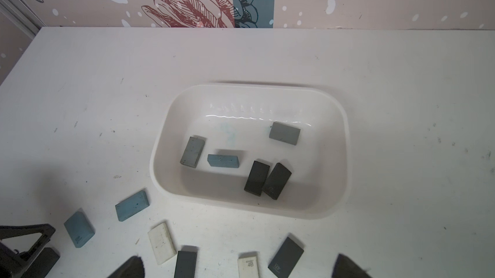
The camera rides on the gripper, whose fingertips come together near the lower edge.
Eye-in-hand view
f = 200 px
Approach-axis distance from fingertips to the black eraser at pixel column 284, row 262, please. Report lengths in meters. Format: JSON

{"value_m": 0.102}

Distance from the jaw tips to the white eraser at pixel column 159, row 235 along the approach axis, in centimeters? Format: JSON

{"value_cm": 13.4}

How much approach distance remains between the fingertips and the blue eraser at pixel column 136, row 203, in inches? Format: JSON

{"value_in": 6.7}

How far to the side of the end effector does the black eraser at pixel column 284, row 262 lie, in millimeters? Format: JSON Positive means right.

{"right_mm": 58}

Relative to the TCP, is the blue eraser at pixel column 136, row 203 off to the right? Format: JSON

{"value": false}

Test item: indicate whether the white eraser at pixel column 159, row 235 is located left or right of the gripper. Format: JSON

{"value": "left"}

